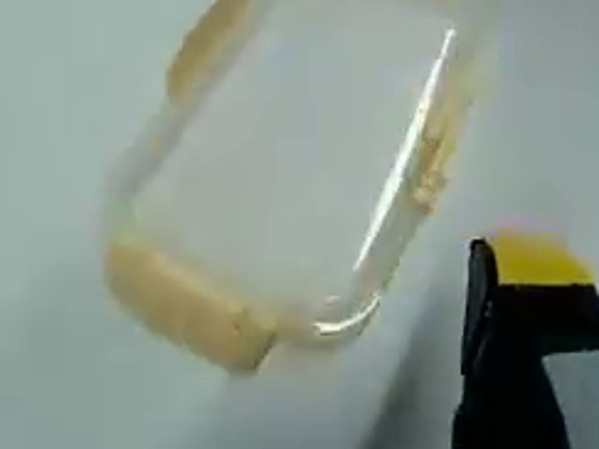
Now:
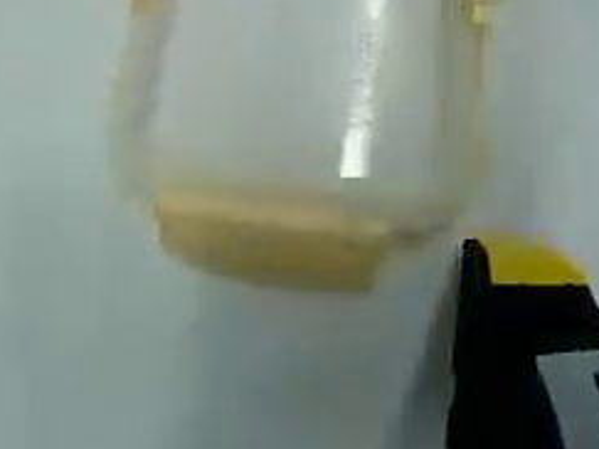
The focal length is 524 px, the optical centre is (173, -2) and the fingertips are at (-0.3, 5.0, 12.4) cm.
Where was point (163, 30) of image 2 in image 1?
[186, 120]
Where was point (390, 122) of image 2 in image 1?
[326, 253]
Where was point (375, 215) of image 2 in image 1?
[274, 314]
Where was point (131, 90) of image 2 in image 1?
[139, 159]
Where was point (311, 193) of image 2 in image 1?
[235, 284]
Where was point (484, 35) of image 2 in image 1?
[422, 209]
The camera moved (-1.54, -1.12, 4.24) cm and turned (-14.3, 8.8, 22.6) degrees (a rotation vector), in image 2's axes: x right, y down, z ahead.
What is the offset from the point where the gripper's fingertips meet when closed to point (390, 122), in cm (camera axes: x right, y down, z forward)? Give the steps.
In image 1: (326, 253)
Lens distortion: too large to triangulate
Estimated depth ≈ 14.1 cm
Right of the camera ≈ 6.4 cm
Down from the camera ≈ 3.6 cm
From the fingertips = (right, down, depth) - fingertips = (6.4, 3.6, 14.1) - (-0.3, 5.0, 12.4) = (6.7, -1.4, 1.7) cm
Between the fingers? no
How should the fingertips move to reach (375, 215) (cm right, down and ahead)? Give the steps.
In image 1: (274, 314)
Lens distortion: too large to triangulate
Estimated depth ≈ 13.1 cm
Right of the camera ≈ 5.7 cm
Down from the camera ≈ 6.1 cm
From the fingertips = (right, down, depth) - fingertips = (5.7, 6.1, 13.1) - (-0.3, 5.0, 12.4) = (6.0, 1.1, 0.7) cm
Between the fingers? no
